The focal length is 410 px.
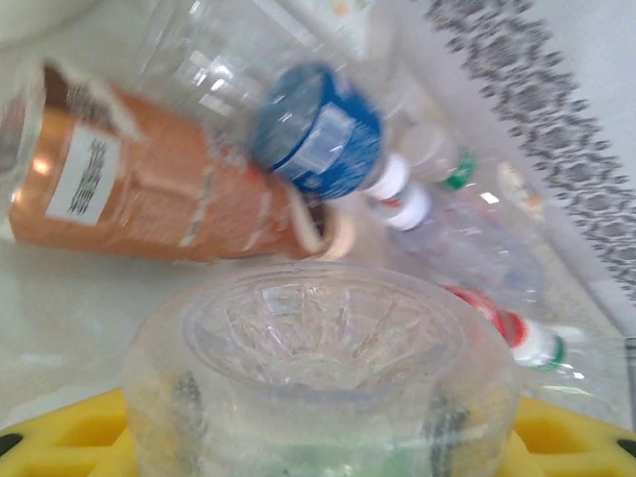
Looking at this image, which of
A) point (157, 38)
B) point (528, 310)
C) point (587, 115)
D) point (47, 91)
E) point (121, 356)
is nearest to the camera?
point (47, 91)

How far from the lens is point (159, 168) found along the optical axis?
0.133m

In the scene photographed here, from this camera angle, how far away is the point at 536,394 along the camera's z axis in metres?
0.418

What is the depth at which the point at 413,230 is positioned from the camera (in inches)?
10.98

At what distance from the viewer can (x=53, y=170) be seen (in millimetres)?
111

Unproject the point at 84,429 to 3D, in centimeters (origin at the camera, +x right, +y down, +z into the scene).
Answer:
(-3.9, 3.2, 6.8)

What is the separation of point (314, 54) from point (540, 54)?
251mm

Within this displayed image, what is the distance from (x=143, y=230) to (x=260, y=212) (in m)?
0.049

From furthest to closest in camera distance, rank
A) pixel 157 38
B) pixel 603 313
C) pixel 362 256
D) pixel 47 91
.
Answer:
pixel 603 313, pixel 362 256, pixel 157 38, pixel 47 91

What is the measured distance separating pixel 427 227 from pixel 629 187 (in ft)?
1.066

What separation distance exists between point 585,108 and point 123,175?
16.60 inches

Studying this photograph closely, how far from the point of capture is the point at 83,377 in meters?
0.156

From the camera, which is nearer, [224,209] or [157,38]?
[224,209]

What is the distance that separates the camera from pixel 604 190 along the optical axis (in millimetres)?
464

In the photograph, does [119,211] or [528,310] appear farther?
[528,310]

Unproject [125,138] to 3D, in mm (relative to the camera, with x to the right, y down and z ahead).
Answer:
(-59, -31, 125)

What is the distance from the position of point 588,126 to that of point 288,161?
0.355 meters

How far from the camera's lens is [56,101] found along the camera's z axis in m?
0.114

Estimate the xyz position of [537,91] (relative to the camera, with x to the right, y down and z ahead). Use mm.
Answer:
(207, -138, 387)

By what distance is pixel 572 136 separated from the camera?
0.417 meters

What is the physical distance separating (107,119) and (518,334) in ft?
1.056

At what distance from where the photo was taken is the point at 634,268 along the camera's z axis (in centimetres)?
56.4
